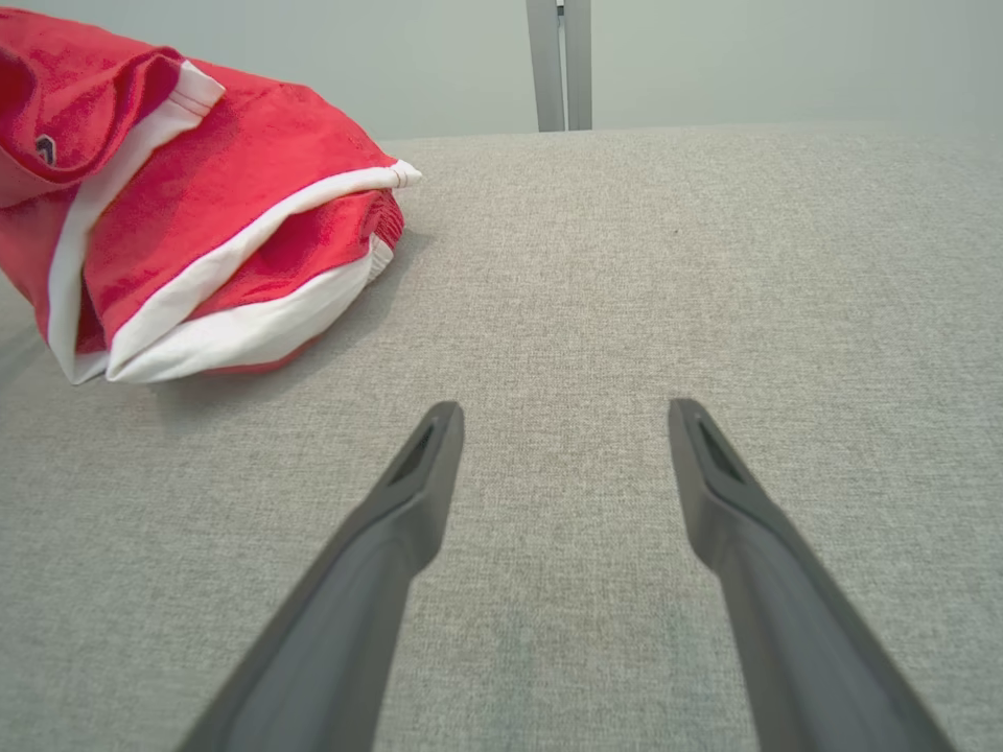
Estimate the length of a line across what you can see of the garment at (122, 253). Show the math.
Real size ~ 14.3 cm
Edges: (87, 378), (180, 55)
Size in pixels = sqrt((180 - 87)**2 + (378 - 55)**2) = 336 px
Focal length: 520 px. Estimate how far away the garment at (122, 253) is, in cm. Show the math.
Depth = focal length * real size / size in pixels = 520 * 14.3 / 336 = 22.1 cm
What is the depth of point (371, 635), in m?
0.066
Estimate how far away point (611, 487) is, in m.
0.181
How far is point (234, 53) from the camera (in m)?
0.663
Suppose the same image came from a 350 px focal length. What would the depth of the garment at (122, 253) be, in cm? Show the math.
Depth = focal length * real size / size in pixels = 350 * 14.3 / 336 = 14.9 cm
